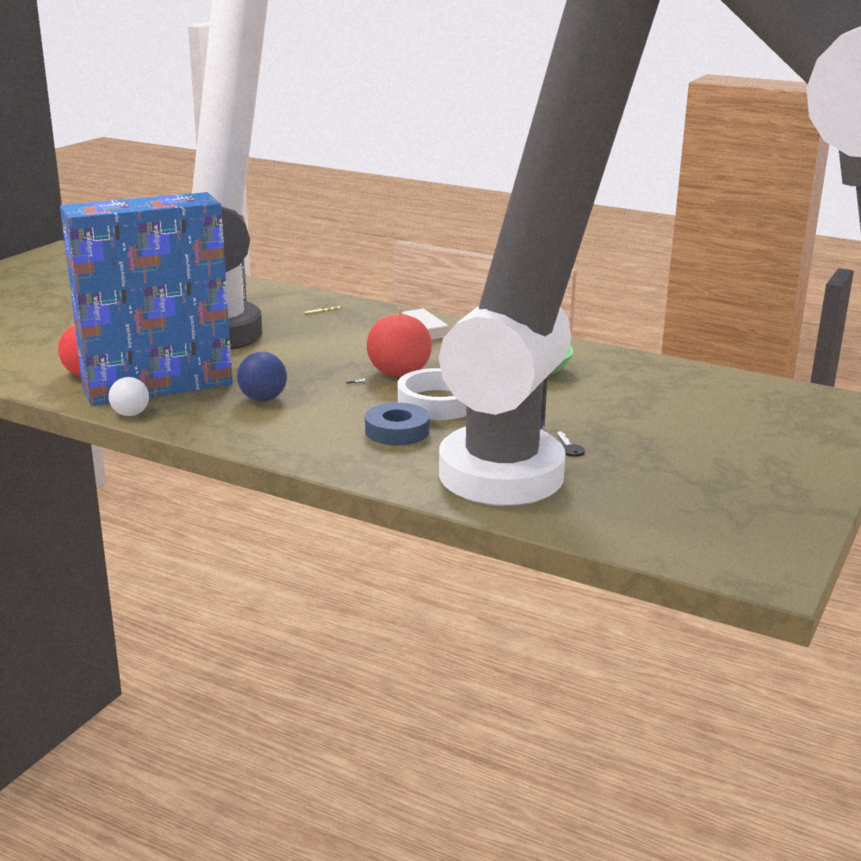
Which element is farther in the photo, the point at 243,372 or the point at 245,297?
the point at 245,297

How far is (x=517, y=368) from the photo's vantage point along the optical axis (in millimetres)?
1068

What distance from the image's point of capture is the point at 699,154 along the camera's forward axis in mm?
3513

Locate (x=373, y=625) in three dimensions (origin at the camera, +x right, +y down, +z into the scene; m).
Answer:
(-0.124, 0.422, 2.554)

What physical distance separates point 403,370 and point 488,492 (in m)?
0.313

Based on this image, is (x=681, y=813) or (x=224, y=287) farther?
(x=681, y=813)

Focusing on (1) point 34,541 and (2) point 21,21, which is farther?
(1) point 34,541

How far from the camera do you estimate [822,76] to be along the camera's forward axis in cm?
86.5

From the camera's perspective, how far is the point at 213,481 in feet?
10.336

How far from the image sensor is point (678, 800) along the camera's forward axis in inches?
81.88

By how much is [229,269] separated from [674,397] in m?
0.561

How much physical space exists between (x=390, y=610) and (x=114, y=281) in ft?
4.788

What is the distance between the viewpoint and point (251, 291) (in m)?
1.704

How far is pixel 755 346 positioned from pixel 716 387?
2.354 meters

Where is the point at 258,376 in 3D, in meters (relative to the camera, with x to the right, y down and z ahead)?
(-0.191, -0.060, 1.313)

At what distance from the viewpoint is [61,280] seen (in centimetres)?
174.1

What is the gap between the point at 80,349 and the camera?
1.332 meters
